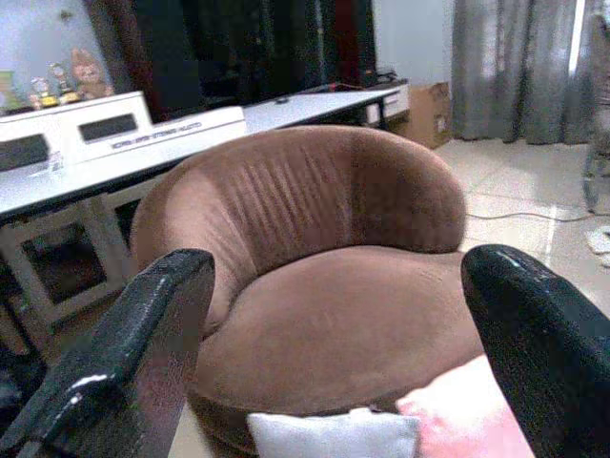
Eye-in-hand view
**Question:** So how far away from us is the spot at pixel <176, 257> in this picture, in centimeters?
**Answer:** 9.4cm

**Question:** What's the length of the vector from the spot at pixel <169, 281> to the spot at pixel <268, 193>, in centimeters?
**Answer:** 101.8cm

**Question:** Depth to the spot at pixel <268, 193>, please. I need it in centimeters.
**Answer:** 108.7cm

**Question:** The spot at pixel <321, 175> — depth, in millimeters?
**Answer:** 1121mm

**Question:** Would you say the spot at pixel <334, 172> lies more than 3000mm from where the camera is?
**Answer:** No

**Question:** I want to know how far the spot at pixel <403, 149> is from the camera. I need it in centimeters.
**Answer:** 105.9cm

